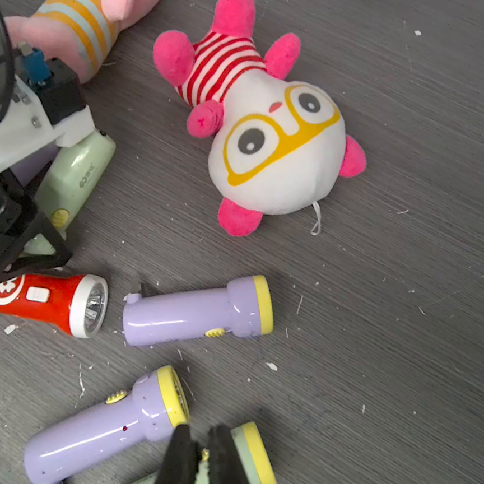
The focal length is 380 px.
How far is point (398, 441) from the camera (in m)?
0.304
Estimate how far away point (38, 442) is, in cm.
27.5
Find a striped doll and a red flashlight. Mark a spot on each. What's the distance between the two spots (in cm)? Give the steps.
Striped doll: at (284, 148), depth ~ 29.0 cm
Red flashlight: at (68, 302), depth ~ 29.2 cm
Offset across the image ~ 20.1 cm
Depth offset = 29.2 - 29.0 = 0.2 cm
Total distance = sqrt(offset across the image**2 + depth offset**2) = sqrt(20.1**2 + 0.2**2) = 20.1 cm
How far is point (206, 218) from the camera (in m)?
0.359
